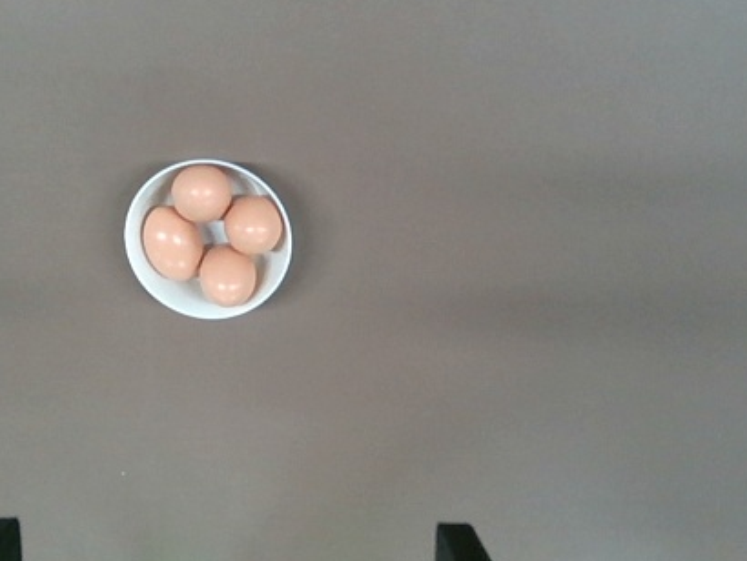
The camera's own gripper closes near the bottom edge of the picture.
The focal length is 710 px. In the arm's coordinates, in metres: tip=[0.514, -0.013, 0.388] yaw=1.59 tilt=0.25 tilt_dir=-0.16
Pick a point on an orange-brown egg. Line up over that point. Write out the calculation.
Orange-brown egg: at (254, 219)
Spot straight below the gripper: (284, 179)
Gap right in the image ~ -0.019 m
Gap up in the image ~ -0.019 m
Image right, in the arm's axes = (cos(yaw), sin(yaw)) = (cos(1.59), sin(1.59)) = (-0.019, 1.000)
Image up, in the arm's axes = (-sin(yaw), cos(yaw)) = (-1.000, -0.019)
Move = gap right * image right + gap up * image up = -0.019 * (-0.019, 1.000) + (-0.019) * (-1.000, -0.019) = (0.019, -0.019) m
Goal = tip + move = (0.514, -0.013) + (0.019, -0.019) = (0.533, -0.032) m
Distance to move = sqrt(0.019**2 + (-0.019)**2) = 0.027 m
Already lined up (within 0.02 m)? 0.027 >= 0.02, so no
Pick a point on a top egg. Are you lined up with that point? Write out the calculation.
Top egg: at (201, 188)
Spot straight below the gripper: (284, 179)
Gap right in the image ~ -0.055 m
Gap up in the image ~ 0.004 m
Image right, in the arm's axes = (cos(yaw), sin(yaw)) = (cos(1.59), sin(1.59)) = (-0.019, 1.000)
Image up, in the arm's axes = (-sin(yaw), cos(yaw)) = (-1.000, -0.019)
Move = gap right * image right + gap up * image up = -0.055 * (-0.019, 1.000) + 0.004 * (-1.000, -0.019) = (-0.003, -0.055) m
Goal = tip + move = (0.514, -0.013) + (-0.003, -0.055) = (0.511, -0.068) m
Distance to move = sqrt((-0.003)**2 + (-0.055)**2) = 0.055 m
Lined up (within 0.02 m)? 0.055 >= 0.02, so no
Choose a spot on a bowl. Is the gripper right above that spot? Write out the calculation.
Bowl: at (181, 297)
Spot straight below the gripper: (284, 179)
Gap right in the image ~ -0.077 m
Gap up in the image ~ -0.084 m
Image right, in the arm's axes = (cos(yaw), sin(yaw)) = (cos(1.59), sin(1.59)) = (-0.019, 1.000)
Image up, in the arm's axes = (-sin(yaw), cos(yaw)) = (-1.000, -0.019)
Move = gap right * image right + gap up * image up = -0.077 * (-0.019, 1.000) + (-0.084) * (-1.000, -0.019) = (0.085, -0.075) m
Goal = tip + move = (0.514, -0.013) + (0.085, -0.075) = (0.599, -0.088) m
Distance to move = sqrt(0.085**2 + (-0.075)**2) = 0.113 m
Lined up (within 0.02 m)? 0.113 >= 0.02, so no
